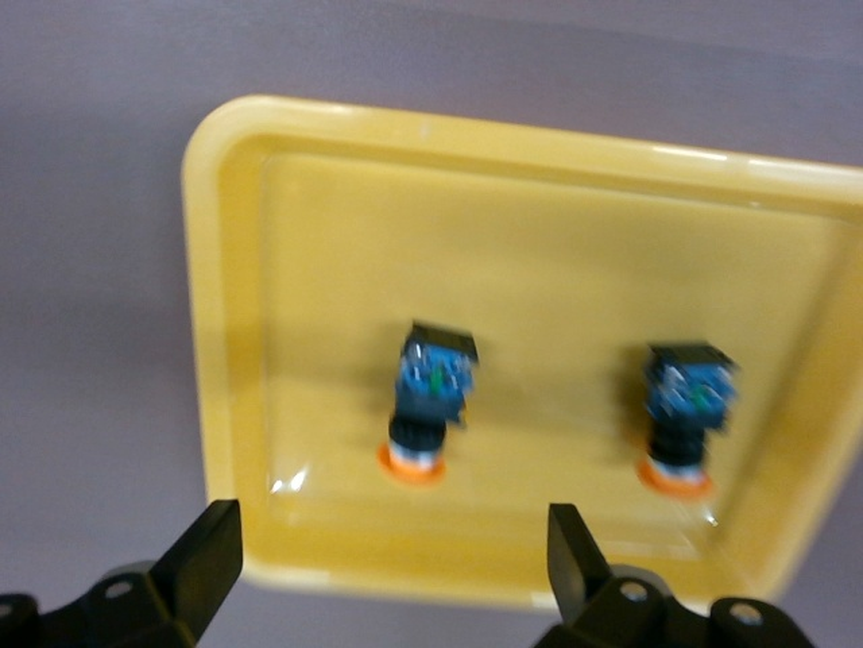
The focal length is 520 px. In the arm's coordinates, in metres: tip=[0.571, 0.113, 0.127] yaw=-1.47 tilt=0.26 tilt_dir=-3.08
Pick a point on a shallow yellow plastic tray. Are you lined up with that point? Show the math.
Shallow yellow plastic tray: at (229, 338)
Spot straight below the gripper: (411, 382)
Gap right in the picture: about -0.088 m
Gap up in the picture: about 0.019 m
Picture right, in the arm's axes = (cos(yaw), sin(yaw)) = (cos(-1.47), sin(-1.47)) = (0.101, -0.995)
Picture up, in the arm's axes = (-sin(yaw), cos(yaw)) = (0.995, 0.101)
Move = gap right * picture right + gap up * picture up = -0.088 * (0.101, -0.995) + 0.019 * (0.995, 0.101) = (0.010, 0.089) m
Target = tip + move = (0.571, 0.113) + (0.010, 0.089) = (0.581, 0.202) m
Length of the move = sqrt(0.010^2 + 0.089^2) = 0.090 m
Lined up (within 0.02 m)? 0.090 >= 0.02, so no
